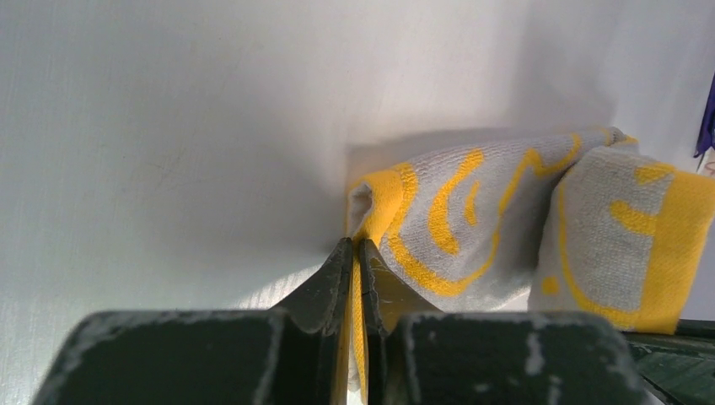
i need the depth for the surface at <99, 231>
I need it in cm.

approximately 9 centimeters

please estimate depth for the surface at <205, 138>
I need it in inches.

approximately 4 inches

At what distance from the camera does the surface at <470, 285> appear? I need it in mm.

approximately 203 millimeters

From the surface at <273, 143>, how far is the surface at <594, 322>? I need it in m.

approximately 0.10 meters

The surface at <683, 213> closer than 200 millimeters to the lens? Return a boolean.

true

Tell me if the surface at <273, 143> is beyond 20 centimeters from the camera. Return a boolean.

false

